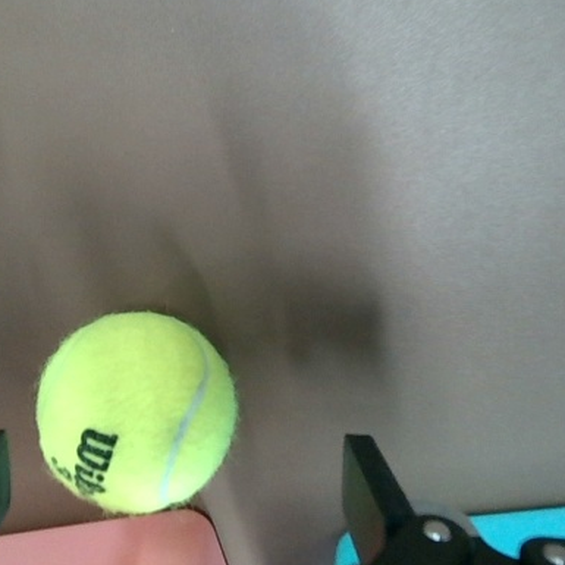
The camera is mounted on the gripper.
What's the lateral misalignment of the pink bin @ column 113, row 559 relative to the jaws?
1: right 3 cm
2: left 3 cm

2

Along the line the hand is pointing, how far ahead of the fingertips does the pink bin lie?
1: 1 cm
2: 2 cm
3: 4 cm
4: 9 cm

3

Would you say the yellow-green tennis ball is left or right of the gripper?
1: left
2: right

1

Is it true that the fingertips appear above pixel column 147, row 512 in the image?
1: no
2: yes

2

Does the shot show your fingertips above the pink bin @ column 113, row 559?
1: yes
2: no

1

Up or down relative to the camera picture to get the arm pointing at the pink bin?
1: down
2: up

1

